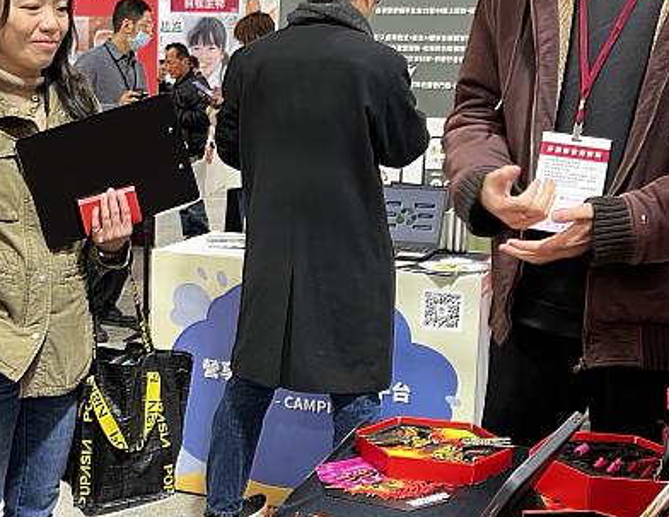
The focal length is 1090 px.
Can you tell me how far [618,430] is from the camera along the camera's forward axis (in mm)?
1608

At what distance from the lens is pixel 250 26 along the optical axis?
594cm

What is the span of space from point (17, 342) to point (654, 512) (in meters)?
1.22

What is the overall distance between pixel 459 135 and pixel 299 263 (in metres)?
1.13

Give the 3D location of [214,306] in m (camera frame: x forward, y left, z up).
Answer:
(3.33, 0.37, -0.15)

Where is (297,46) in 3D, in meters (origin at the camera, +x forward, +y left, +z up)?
(2.76, 0.09, 0.54)

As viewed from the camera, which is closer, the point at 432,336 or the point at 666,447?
the point at 666,447

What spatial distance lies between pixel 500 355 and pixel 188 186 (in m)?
0.68

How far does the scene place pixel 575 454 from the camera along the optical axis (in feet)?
4.57

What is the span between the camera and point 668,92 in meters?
1.50

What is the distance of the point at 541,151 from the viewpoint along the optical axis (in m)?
1.58

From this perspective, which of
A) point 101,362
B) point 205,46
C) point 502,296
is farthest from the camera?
point 205,46

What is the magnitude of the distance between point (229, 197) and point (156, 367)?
5075 millimetres

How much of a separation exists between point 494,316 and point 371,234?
1152 mm

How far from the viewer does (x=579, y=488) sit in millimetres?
1289

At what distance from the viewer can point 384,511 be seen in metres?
1.37

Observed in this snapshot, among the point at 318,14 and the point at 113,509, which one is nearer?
the point at 113,509

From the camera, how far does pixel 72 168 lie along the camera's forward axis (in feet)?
6.07

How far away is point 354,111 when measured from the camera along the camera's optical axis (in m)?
2.74

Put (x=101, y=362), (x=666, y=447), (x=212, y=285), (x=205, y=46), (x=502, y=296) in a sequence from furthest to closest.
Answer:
(x=205, y=46)
(x=212, y=285)
(x=101, y=362)
(x=502, y=296)
(x=666, y=447)

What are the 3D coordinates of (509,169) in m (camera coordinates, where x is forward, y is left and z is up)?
(1.53, -0.24, 0.12)

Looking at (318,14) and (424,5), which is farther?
(424,5)

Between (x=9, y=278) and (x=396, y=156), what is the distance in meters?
1.23
